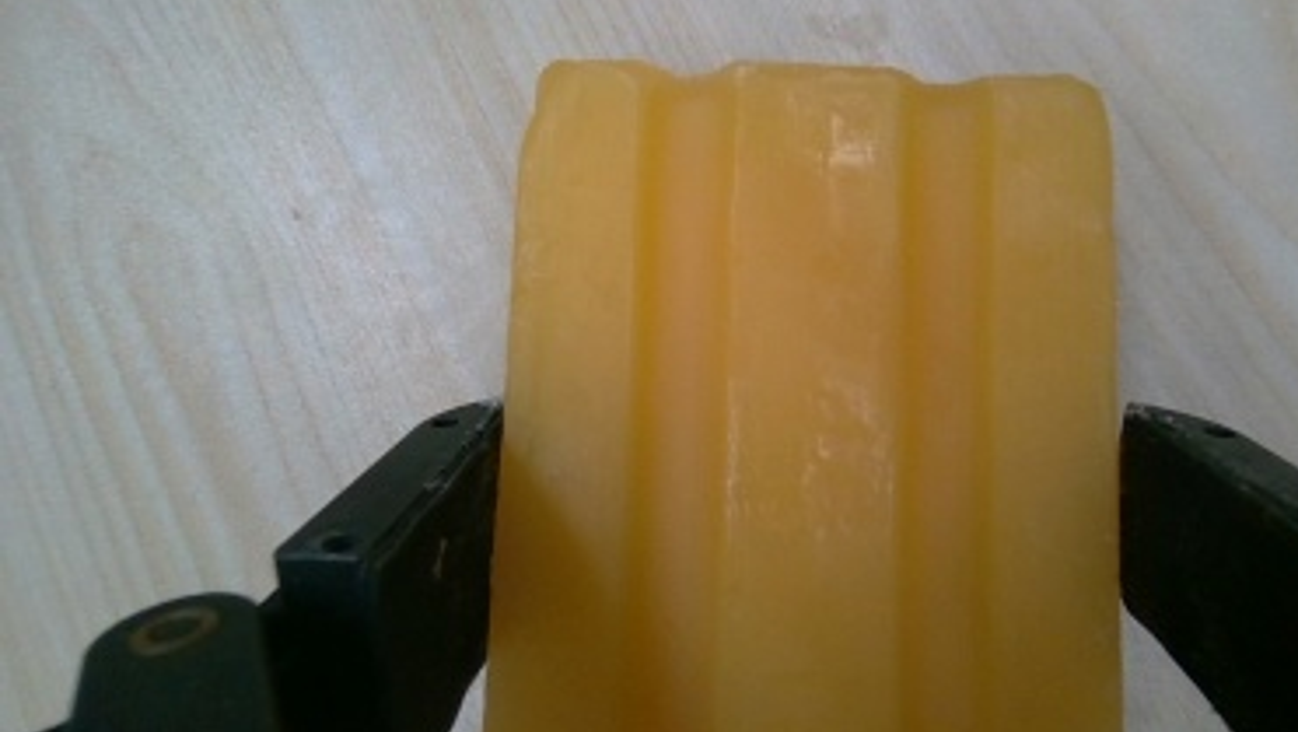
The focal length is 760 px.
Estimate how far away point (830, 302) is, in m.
0.09
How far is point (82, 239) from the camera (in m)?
0.12
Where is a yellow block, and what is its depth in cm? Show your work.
Pixel: (806, 541)
Opposite edges: (505, 432), (1114, 432)
Span in the image = 1114 - 505 = 609 px
Physical span ≈ 6.1 cm
Distance = focal length × physical span / span in the image = 760 × 6.1 / 609 = 7.6 cm
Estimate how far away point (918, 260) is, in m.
0.09
